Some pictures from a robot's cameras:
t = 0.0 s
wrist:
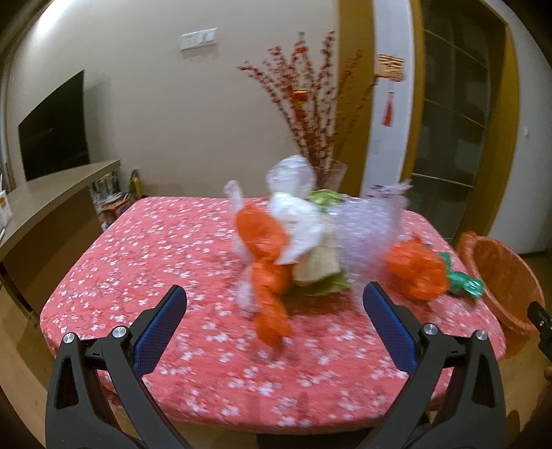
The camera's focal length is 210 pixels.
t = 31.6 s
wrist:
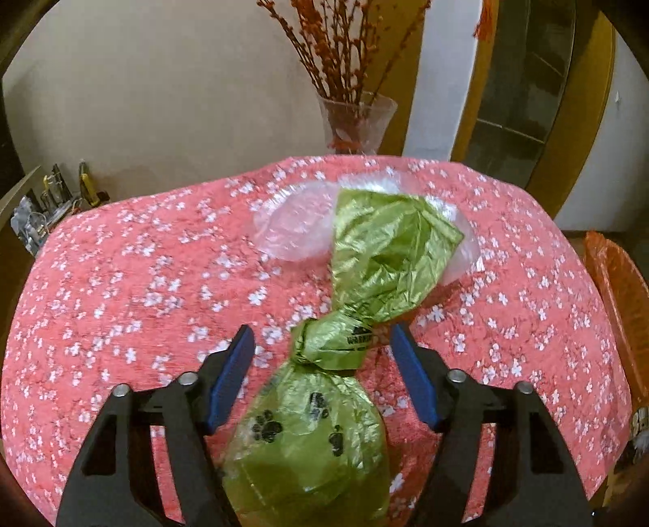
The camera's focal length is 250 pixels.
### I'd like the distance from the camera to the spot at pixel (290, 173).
217 millimeters

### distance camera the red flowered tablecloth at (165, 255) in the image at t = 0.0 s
288 millimeters

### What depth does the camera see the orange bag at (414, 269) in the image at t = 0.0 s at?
188 millimeters

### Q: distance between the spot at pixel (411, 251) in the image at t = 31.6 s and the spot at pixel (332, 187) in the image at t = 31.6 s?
57 millimeters

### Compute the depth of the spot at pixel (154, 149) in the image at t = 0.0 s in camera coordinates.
902 millimeters

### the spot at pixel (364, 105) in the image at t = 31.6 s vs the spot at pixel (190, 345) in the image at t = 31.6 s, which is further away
the spot at pixel (364, 105) in the image at t = 31.6 s

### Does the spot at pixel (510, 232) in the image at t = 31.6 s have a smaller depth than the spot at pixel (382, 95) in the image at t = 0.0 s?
yes

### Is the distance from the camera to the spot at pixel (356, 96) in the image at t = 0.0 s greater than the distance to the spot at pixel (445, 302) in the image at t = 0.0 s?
yes

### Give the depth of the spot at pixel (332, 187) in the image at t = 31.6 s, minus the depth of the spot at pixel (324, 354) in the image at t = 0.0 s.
-37 millimeters

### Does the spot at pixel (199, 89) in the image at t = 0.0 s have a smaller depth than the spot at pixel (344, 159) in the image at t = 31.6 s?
no

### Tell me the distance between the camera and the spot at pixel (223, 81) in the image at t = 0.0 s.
739 millimeters

